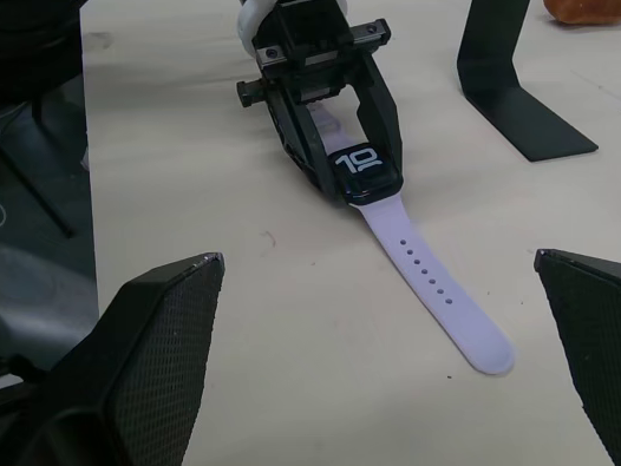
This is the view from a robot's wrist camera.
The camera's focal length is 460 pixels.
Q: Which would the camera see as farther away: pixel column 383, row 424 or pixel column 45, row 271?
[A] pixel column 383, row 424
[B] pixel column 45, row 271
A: B
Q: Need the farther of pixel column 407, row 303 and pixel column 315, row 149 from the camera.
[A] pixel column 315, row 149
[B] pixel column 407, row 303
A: A
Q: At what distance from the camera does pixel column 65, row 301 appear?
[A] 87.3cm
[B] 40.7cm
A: B
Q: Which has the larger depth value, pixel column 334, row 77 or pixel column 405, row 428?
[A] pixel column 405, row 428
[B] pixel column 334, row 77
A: B
